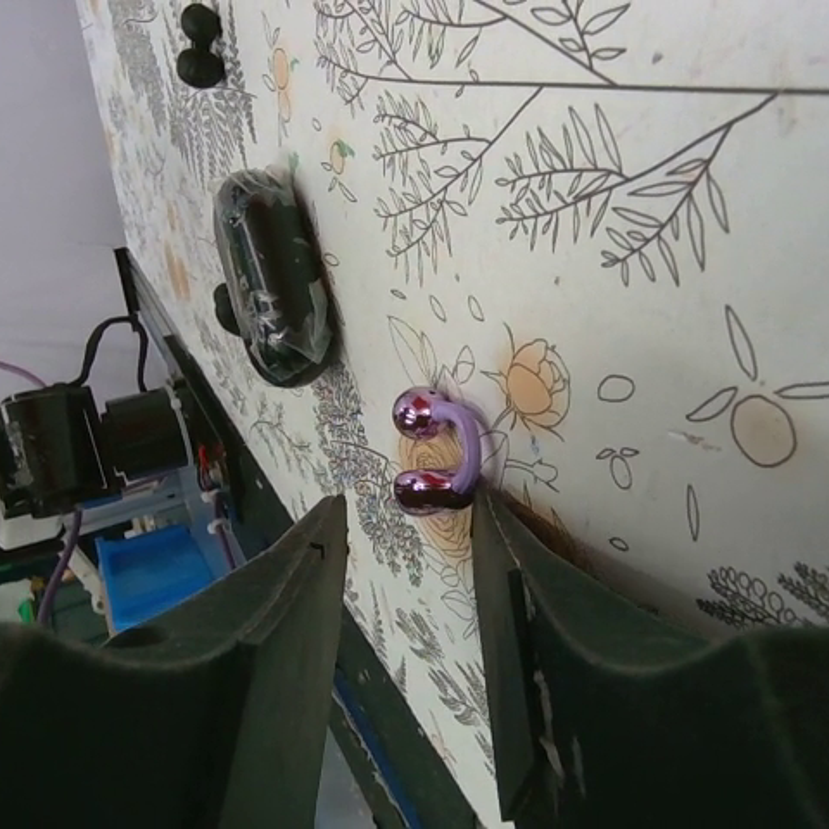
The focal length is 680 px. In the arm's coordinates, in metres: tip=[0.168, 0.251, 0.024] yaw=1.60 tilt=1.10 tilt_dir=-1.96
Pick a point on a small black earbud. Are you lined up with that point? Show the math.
Small black earbud: pixel (199, 68)
Where the gripper would land if lowered straight down: (435, 501)
Error right in the image ~ -0.167 m
Error up in the image ~ 0.084 m
Image right, in the arm's axes = (cos(yaw), sin(yaw)) = (cos(1.60), sin(1.60)) = (-0.029, 1.000)
Image up, in the arm's axes = (-sin(yaw), cos(yaw)) = (-1.000, -0.029)
Move = error right * image right + error up * image up = -0.167 * (-0.029, 1.000) + 0.084 * (-1.000, -0.029) = (-0.079, -0.169) m
Goal = tip + move = (0.168, 0.251) + (-0.079, -0.169) = (0.089, 0.082) m
Distance to move = sqrt((-0.079)**2 + (-0.169)**2) = 0.187 m
Lined up (within 0.02 m)? 0.187 >= 0.02, so no
